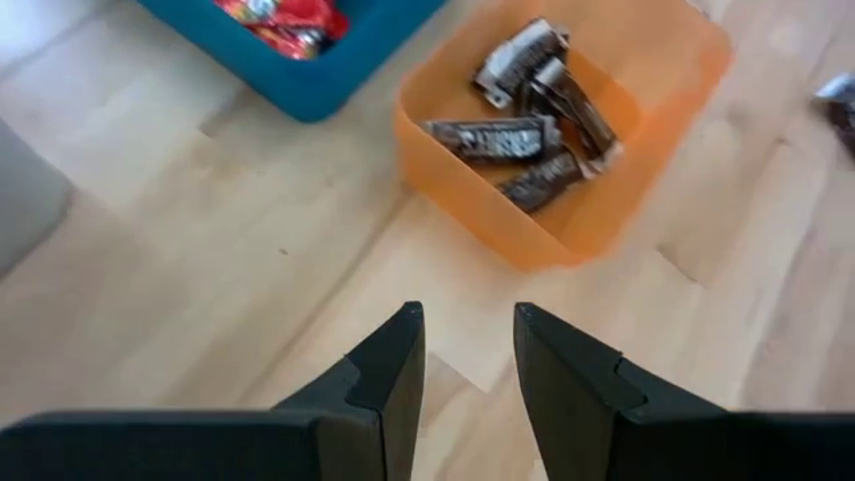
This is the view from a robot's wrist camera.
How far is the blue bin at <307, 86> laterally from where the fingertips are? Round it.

The left/right gap between the gripper fingers and the blue bin at <307, 86> measures 3 in left.

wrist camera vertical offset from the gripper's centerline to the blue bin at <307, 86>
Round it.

To bring the jaws onto the blue bin at <307, 86> vertically in the wrist view, the gripper should travel 2 in up.

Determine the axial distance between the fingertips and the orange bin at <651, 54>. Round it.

Along the gripper's pointing direction, the orange bin at <651, 54> lies ahead of the fingertips by 9 in.

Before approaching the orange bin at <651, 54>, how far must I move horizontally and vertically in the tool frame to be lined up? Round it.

The sideways and vertical offset from the gripper's axis to the orange bin at <651, 54> is 5 in right and 3 in up.

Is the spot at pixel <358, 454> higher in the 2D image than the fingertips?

No.

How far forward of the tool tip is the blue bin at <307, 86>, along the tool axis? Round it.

The forward distance from the fingertips along the gripper's axis to the blue bin at <307, 86> is 5 in.

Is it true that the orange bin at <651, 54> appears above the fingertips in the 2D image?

Yes.

